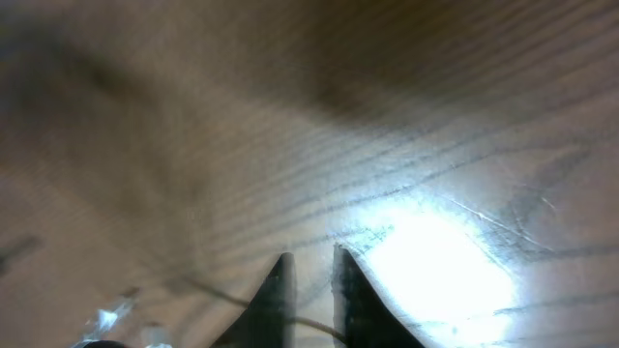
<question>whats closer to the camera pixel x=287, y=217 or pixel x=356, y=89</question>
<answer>Pixel x=356, y=89 is closest.</answer>
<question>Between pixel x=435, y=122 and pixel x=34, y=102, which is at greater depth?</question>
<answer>Pixel x=34, y=102, it's more distant.</answer>
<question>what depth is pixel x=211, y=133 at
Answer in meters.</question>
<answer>About 0.166 m from the camera.</answer>
